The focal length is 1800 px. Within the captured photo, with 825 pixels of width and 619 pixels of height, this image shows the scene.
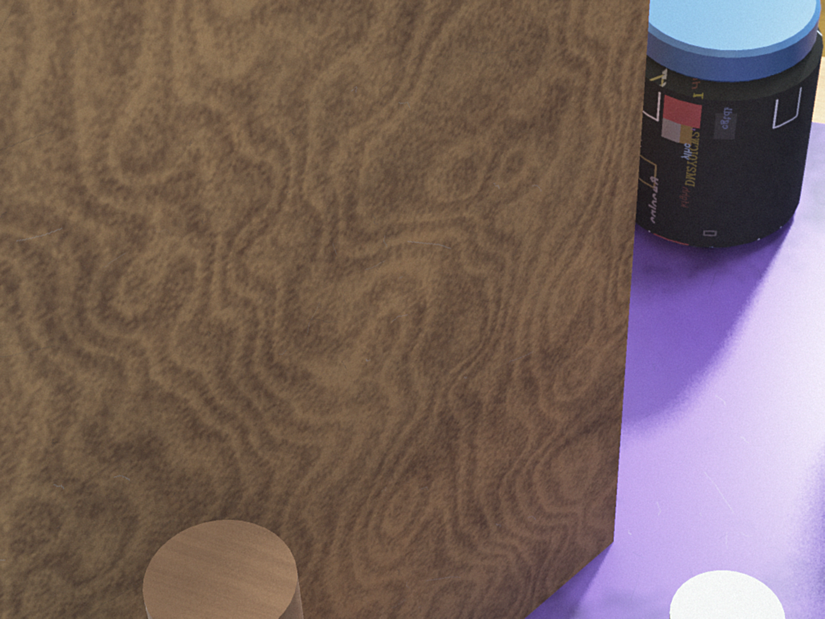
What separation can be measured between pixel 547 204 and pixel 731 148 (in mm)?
230

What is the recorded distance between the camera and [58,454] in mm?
396

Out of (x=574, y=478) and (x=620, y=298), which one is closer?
(x=620, y=298)

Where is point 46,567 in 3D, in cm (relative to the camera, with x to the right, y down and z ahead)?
(-8.4, 5.9, 41.3)

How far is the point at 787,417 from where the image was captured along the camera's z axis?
680 mm

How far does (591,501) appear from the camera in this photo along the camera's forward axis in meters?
0.610

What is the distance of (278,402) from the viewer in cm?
44.7

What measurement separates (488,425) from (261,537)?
18.4 centimetres

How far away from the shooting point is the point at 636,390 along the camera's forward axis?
0.692 metres

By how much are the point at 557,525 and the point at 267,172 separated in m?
0.240

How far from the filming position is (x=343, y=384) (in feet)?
1.522

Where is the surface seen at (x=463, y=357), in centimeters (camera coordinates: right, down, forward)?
(1.4, 1.3, 50.1)

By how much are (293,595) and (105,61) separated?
10.9 centimetres

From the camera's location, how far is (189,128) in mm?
374

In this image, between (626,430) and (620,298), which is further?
(626,430)

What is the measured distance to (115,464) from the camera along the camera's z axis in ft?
1.353

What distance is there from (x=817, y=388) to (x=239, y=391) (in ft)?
1.062

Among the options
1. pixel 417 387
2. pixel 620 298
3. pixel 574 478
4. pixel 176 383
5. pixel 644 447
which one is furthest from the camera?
pixel 644 447

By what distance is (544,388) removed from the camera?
0.545 meters

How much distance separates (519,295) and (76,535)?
152 mm

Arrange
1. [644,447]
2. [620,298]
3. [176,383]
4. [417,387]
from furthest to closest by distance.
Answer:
[644,447], [620,298], [417,387], [176,383]

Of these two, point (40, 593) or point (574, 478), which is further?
point (574, 478)

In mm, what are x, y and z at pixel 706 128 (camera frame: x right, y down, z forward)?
(114, -70, 697)
